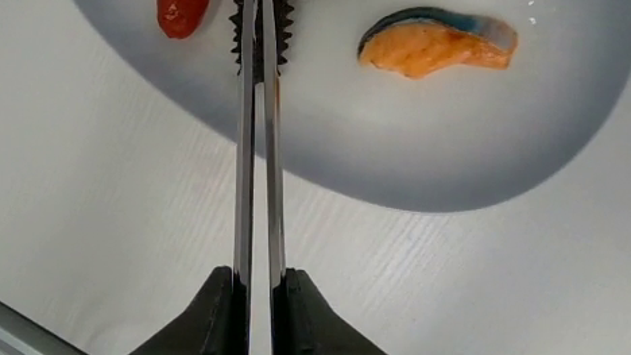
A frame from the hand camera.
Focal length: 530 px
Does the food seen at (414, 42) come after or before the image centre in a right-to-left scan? before
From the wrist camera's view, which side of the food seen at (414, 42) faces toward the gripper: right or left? left
